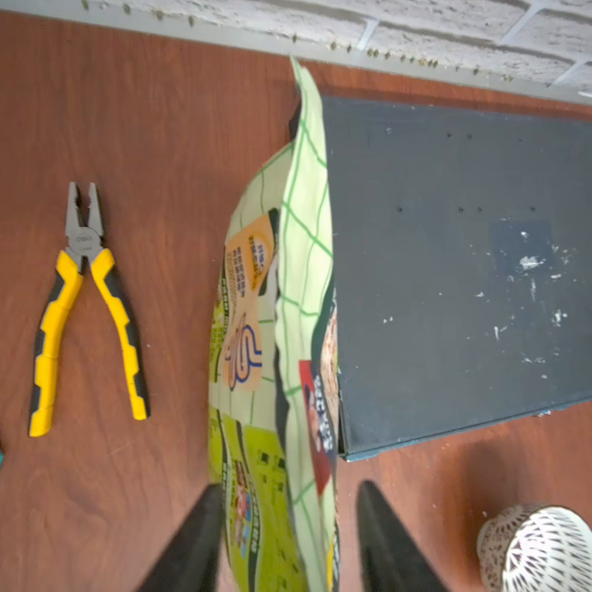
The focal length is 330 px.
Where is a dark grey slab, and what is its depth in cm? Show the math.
Pixel: (483, 336)
Edges: (501, 114), (518, 416)
Size in pixels = sqrt((518 - 501)^2 + (416 - 114)^2) = 302 px
Physical size: about 28.2 cm
Depth = focal length * physical size / size in pixels = 330 * 28.2 / 302 = 30.8 cm
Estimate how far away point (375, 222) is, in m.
0.288
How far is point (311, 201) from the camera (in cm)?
9.3
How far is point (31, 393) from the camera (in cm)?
24.3
